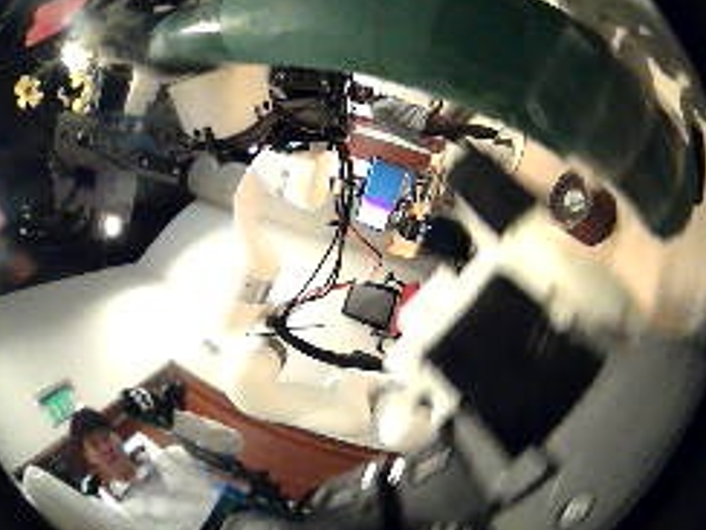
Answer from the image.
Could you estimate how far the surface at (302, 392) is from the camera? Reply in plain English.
Maybe 0.36 m.

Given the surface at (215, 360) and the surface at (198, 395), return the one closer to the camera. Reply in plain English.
The surface at (198, 395) is closer.

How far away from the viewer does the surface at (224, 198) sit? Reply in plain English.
The camera is 2.54 m from the surface at (224, 198).

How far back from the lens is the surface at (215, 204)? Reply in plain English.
I'd estimate 2.76 m.

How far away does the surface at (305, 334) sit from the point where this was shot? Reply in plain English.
2.02 m, roughly.

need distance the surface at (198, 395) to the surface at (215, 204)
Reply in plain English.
I get 2.61 m.

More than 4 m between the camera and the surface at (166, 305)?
no

